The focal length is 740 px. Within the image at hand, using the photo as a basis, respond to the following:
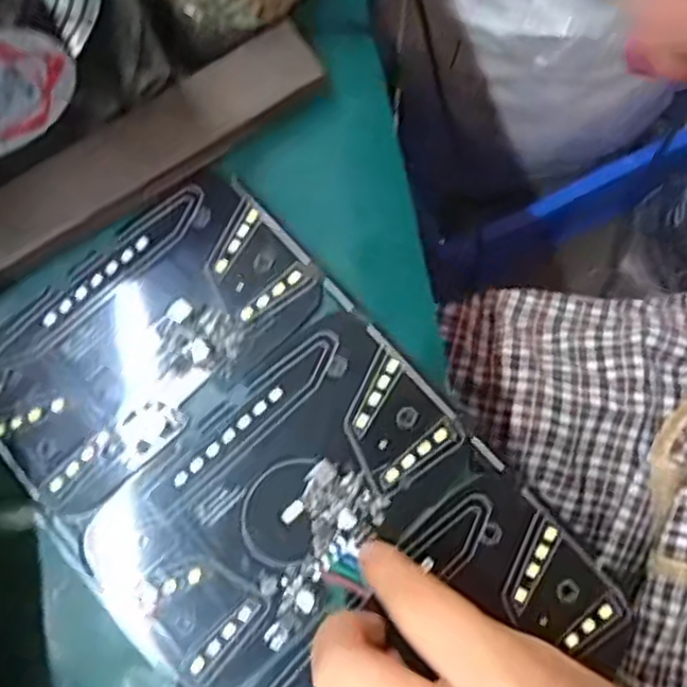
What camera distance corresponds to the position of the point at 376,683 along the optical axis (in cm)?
20.5

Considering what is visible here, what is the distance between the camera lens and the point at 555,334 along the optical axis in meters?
0.404

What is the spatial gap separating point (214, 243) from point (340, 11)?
0.115m

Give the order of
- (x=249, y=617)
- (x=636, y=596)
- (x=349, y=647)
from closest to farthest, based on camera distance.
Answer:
(x=349, y=647) → (x=249, y=617) → (x=636, y=596)

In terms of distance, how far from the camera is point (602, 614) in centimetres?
26.1

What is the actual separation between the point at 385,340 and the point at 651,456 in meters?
0.175

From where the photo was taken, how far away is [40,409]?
0.278 metres

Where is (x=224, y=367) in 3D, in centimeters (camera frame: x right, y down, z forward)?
(-4.5, 0.9, 27.8)

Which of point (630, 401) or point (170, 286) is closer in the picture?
point (170, 286)

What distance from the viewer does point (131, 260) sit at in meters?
0.288

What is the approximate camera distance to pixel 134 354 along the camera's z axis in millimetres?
281

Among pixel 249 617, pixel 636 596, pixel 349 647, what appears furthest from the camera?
pixel 636 596

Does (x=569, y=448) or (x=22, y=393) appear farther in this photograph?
(x=569, y=448)

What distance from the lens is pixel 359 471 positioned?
27.1 centimetres

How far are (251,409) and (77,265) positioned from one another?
0.090m

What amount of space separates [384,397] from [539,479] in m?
0.137

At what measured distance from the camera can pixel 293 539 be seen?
269mm

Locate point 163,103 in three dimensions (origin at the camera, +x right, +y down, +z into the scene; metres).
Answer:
(-0.071, -0.095, 0.288)

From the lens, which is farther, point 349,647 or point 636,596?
point 636,596

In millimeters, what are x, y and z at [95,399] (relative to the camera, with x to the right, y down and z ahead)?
(-92, 20, 278)

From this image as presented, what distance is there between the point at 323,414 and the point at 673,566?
0.192m

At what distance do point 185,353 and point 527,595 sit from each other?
0.149m

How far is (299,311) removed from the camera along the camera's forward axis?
0.282 m
